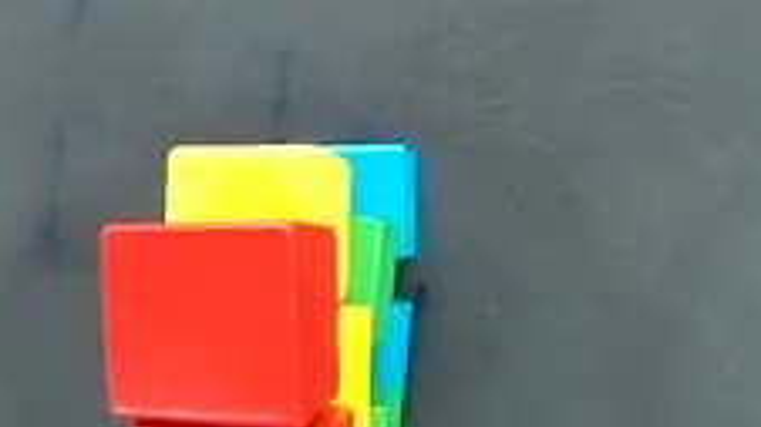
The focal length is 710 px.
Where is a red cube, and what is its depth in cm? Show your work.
Pixel: (220, 311)
Edges: (220, 226), (220, 425)
Apparent span = 425 - 226 = 199 px
Physical span ≈ 3.0 cm
Distance from the camera = focal length · physical span / apparent span = 710 · 3.0 / 199 = 10.7 cm
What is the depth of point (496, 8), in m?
0.22
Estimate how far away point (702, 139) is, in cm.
20.7
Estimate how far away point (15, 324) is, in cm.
22.8
